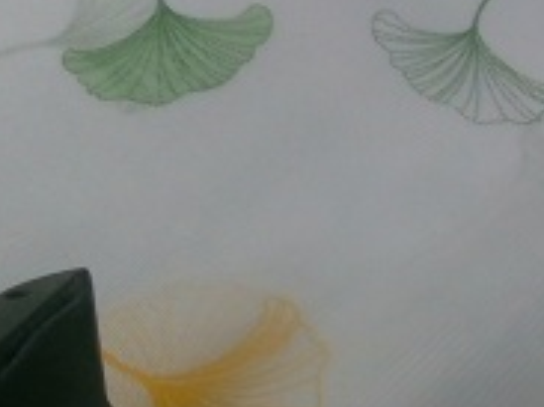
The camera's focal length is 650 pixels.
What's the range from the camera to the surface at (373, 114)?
Approx. 166 mm
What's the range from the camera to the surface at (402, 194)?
Approx. 153 mm
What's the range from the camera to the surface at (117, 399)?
Approx. 126 mm
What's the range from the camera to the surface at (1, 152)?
Approx. 156 mm
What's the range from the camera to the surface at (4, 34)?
Approx. 175 mm
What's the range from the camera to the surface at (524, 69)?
Approx. 177 mm
